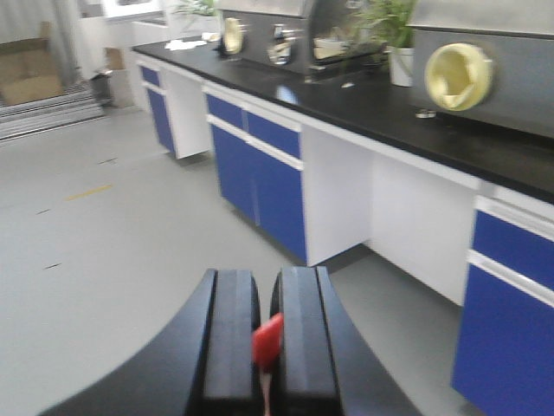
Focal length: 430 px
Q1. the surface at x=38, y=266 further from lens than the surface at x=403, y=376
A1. yes

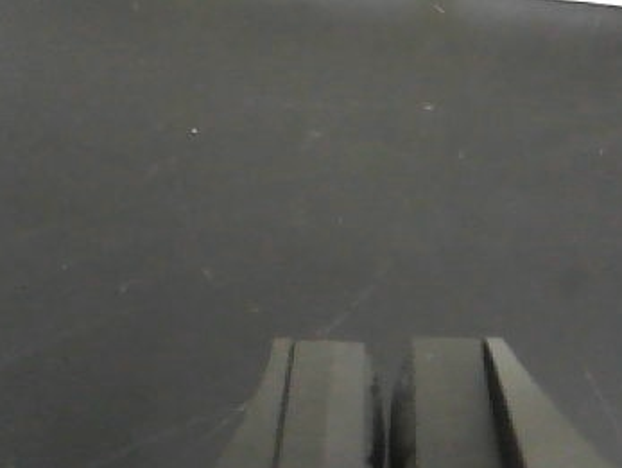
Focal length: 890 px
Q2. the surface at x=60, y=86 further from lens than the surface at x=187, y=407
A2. yes

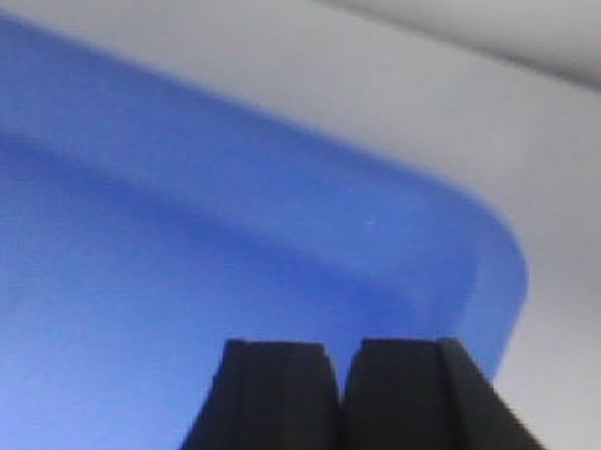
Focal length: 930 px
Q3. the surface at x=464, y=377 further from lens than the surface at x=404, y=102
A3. no

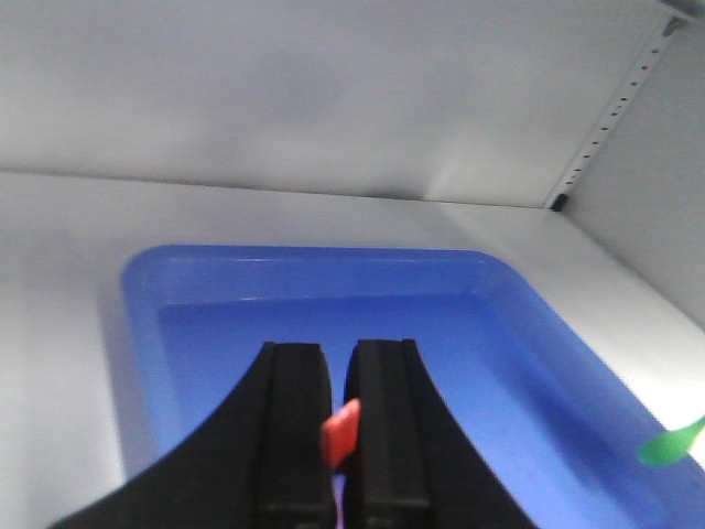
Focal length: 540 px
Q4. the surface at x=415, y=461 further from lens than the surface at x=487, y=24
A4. no

